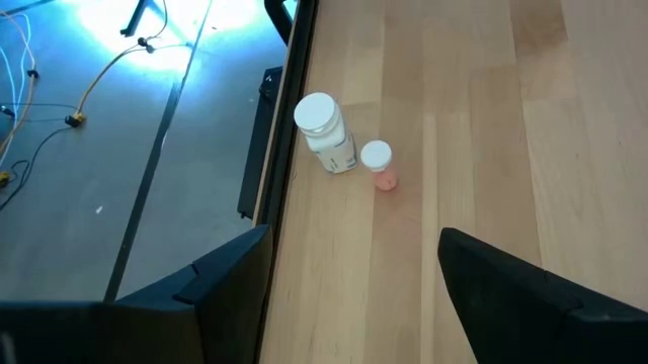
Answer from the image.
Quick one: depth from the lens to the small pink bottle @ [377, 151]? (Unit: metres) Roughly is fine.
Roughly 0.28 metres.

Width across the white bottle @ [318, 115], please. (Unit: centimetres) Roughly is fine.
I'd say 4 centimetres.

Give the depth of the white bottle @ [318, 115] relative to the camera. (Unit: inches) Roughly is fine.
Roughly 11 inches from the viewpoint.

